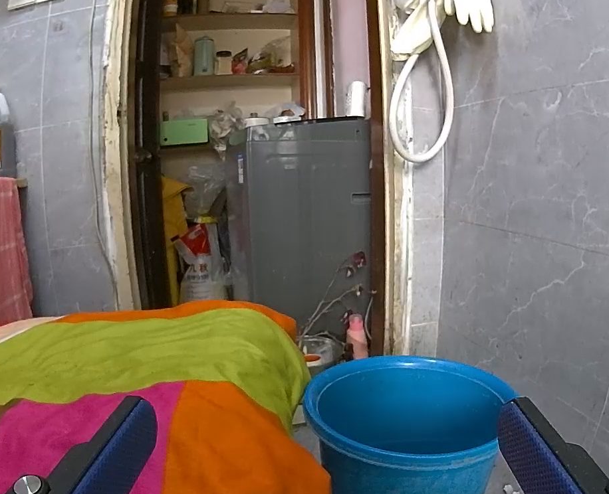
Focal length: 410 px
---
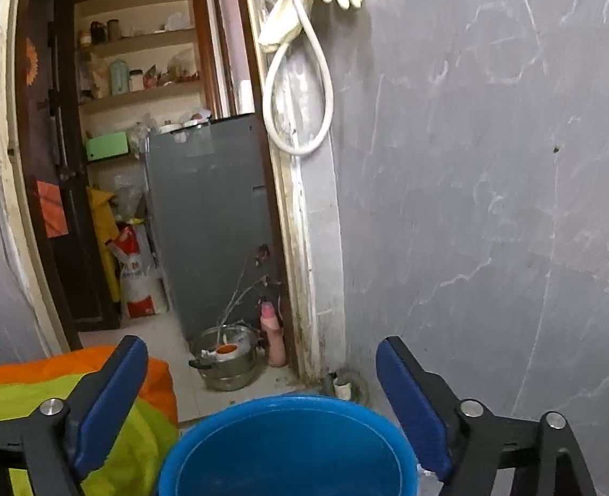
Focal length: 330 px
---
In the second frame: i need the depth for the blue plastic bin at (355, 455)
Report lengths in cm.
37.1

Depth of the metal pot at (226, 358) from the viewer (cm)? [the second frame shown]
98.2

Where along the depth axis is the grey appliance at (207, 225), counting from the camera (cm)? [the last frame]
113.2

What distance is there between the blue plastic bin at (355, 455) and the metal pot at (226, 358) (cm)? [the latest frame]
69.3

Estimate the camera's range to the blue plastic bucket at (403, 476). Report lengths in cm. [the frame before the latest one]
34.6

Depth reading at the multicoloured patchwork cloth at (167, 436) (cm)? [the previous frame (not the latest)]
25.1

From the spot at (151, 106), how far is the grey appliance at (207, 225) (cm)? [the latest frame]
117.5

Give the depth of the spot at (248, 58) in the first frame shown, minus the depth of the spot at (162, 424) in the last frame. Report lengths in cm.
181.3

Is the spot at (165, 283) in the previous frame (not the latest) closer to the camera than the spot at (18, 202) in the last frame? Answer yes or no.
No.

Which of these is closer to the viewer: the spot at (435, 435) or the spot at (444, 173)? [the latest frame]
spot at (435, 435)

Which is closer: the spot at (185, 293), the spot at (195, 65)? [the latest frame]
spot at (185, 293)

